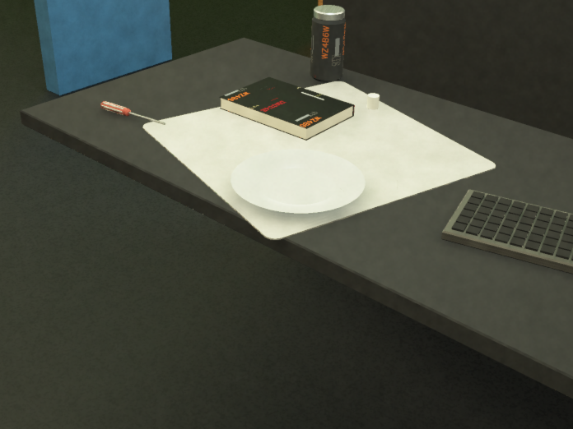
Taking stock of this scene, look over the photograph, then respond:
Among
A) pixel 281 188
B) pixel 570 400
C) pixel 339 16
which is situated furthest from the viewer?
pixel 570 400

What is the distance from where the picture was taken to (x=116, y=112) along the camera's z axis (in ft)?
4.38

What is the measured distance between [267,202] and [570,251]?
0.40 m

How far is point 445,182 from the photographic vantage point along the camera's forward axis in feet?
3.78

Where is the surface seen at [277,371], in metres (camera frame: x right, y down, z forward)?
(-0.020, 0.340, 1.696)

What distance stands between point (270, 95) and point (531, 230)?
545mm

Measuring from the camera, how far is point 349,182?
1.12 metres

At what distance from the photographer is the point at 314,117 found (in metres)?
1.29

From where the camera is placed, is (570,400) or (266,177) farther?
(570,400)

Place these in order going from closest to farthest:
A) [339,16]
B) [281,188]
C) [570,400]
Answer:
[281,188] → [339,16] → [570,400]

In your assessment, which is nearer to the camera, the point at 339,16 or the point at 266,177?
the point at 266,177

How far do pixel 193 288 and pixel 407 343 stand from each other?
547mm

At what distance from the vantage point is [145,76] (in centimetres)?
149.7

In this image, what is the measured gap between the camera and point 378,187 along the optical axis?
3.713 ft

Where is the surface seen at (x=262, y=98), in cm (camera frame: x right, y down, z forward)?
(-4.2, -20.3, 135.6)

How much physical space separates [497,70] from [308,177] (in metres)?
0.71

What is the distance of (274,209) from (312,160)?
0.16 m

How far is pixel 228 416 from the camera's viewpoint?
157.9cm

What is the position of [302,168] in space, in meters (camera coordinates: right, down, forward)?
(0.024, -0.069, 1.169)

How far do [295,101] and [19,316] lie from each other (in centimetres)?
91.9

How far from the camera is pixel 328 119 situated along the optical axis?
1295 millimetres

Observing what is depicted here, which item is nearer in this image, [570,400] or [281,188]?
[281,188]

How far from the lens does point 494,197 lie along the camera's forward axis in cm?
108.3
